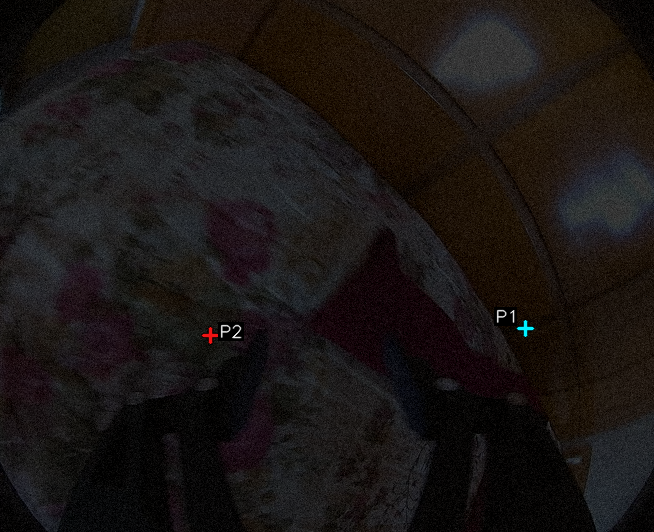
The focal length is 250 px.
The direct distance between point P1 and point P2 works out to 578 mm.
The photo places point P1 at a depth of 412 mm.
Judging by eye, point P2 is 142 mm from the camera.
